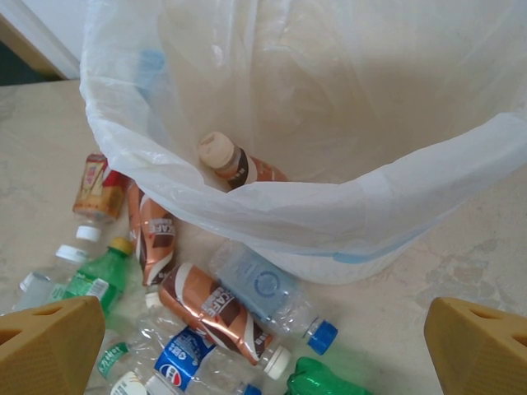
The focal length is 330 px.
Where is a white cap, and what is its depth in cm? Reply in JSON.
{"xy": [215, 148], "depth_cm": 30.4}
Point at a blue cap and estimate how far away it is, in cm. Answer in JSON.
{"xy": [323, 337], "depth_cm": 33.1}
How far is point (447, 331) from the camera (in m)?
0.083
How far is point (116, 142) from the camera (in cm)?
14.9
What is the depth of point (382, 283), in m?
0.377
